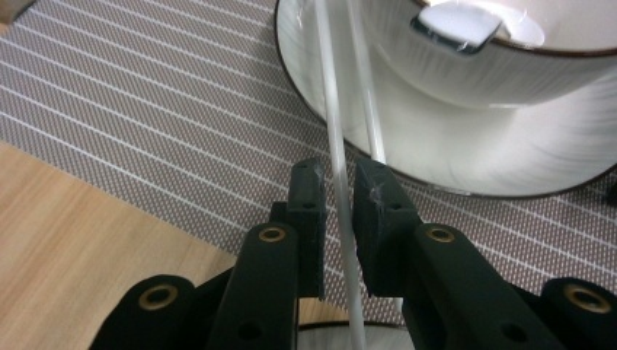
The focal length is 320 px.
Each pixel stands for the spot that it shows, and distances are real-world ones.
Prompt: need distance the spot at column 34, row 47 to the spot at column 280, row 48
No need to be exact. Say it as you would aloud.
Response: one hundred fifty-four millimetres

Prompt: Find the distance between the spot at column 448, row 150 and the camera. No need to be exact. Say it as you would aloud.
Response: one hundred fifty-one millimetres

Prompt: For this image, determine the depth of the spot at column 48, row 254. No need to be exact. Say it as you would aloud.
Response: one hundred thirty-nine millimetres

Prompt: The spot at column 22, row 48 closer than the spot at column 512, row 238? Answer yes or no.
Response: no

Prompt: What distance separates the spot at column 34, row 47 from the camera? No need to be exact. Say it as you would aloud.
Response: one hundred eighty-three millimetres

